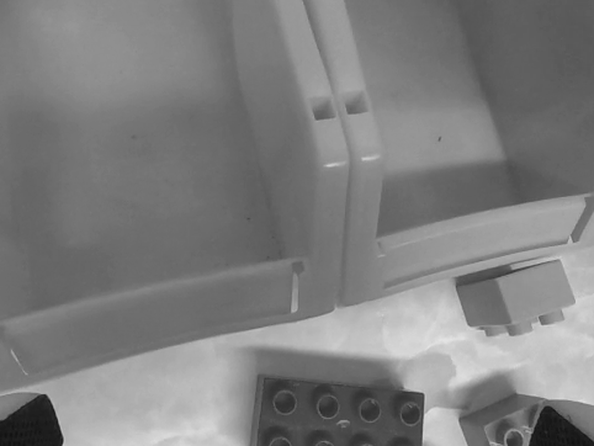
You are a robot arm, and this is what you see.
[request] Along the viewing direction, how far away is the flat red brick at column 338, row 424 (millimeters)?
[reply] 175
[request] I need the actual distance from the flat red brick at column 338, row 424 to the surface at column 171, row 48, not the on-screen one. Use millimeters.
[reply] 173
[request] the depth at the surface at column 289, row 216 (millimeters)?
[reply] 178
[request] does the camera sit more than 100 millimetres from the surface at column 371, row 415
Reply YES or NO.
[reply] YES
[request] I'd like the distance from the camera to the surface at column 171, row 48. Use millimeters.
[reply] 218
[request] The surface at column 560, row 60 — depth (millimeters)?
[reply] 200
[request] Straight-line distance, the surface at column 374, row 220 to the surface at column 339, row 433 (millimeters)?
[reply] 81
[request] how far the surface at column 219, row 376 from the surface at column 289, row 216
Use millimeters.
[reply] 71
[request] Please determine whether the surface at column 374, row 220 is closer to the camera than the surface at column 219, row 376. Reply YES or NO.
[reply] YES
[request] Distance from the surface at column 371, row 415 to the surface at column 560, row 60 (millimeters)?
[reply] 161
